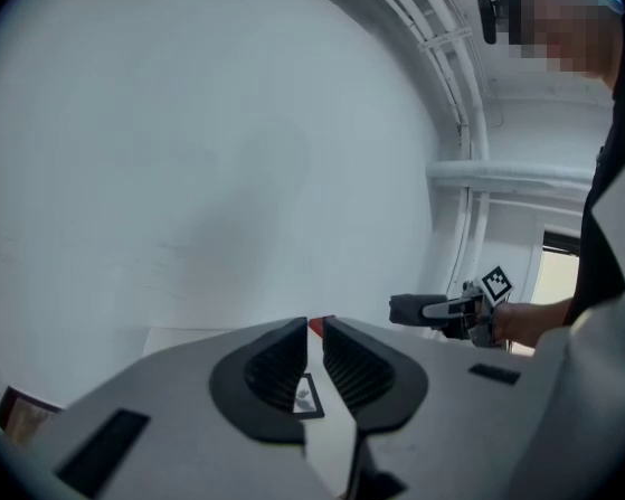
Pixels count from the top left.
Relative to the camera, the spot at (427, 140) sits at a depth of 118.9 centimeters.
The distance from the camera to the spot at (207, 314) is 53.2 centimeters.
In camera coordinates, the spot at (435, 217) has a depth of 156.3 centimeters.
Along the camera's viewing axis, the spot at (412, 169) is 108.6 centimeters out.
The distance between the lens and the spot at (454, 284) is 126.9 centimeters.
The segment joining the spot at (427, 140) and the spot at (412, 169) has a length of 51.3 centimeters.
